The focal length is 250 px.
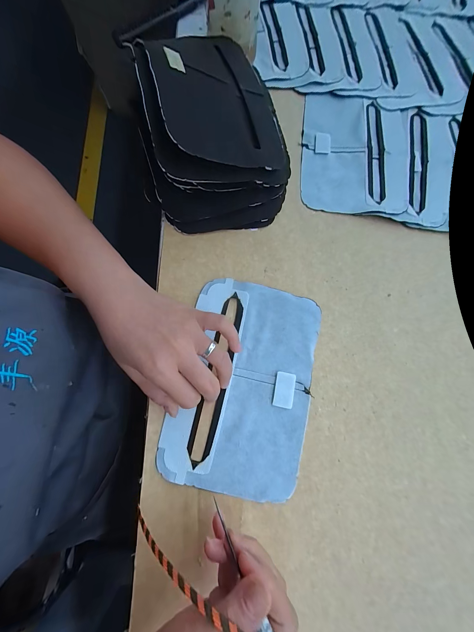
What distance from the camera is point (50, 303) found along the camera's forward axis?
180 mm

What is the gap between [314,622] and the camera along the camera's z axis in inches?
7.92

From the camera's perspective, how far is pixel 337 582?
0.685ft

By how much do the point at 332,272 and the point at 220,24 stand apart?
32.2 cm

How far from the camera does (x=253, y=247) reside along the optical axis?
28.0 cm

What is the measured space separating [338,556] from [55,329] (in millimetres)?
300

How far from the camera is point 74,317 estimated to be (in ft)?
0.680

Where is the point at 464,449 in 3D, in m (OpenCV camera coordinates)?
(0.218, 0.128, 0.236)

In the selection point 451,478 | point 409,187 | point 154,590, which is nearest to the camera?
point 154,590

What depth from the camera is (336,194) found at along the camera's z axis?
0.976 ft

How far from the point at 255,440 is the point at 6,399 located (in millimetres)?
190

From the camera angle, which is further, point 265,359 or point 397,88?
point 397,88

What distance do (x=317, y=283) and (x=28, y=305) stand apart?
0.841ft

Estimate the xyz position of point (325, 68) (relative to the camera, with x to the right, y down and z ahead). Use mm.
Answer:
(122, -341, 338)

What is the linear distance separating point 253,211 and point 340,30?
336 millimetres

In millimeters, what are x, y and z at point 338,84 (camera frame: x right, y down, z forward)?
(137, -314, 334)

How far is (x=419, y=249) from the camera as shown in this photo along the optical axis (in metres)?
0.287

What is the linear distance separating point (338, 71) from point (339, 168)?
15.1 cm

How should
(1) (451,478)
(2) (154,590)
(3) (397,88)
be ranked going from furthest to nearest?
(3) (397,88) → (1) (451,478) → (2) (154,590)

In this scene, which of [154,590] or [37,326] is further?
[154,590]

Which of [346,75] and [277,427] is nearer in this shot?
[277,427]

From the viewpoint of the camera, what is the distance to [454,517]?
222mm

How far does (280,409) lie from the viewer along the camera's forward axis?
23.8 cm
